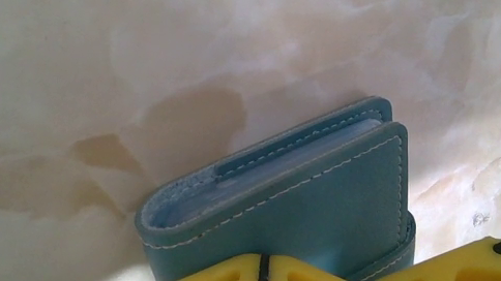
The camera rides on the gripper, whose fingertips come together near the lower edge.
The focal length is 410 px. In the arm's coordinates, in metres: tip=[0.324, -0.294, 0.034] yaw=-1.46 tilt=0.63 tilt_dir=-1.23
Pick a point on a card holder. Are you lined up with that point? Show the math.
Card holder: pixel (293, 191)
Where the gripper would land if lowered straight down: (222, 236)
Error right in the picture: about 0.007 m
Error up in the picture: about 0.019 m
Picture right, in the arm's axes = (cos(yaw), sin(yaw)) = (cos(-1.46), sin(-1.46)) = (0.111, -0.994)
Picture up, in the arm's axes = (-sin(yaw), cos(yaw)) = (0.994, 0.111)
Move = error right * picture right + error up * picture up = 0.007 * (0.111, -0.994) + 0.019 * (0.994, 0.111) = (0.020, -0.005) m
Target = tip + move = (0.324, -0.294) + (0.020, -0.005) = (0.344, -0.299) m
Distance to move = sqrt(0.020^2 + (-0.005)^2) = 0.021 m
Lined up (within 0.02 m)? 0.021 >= 0.02, so no
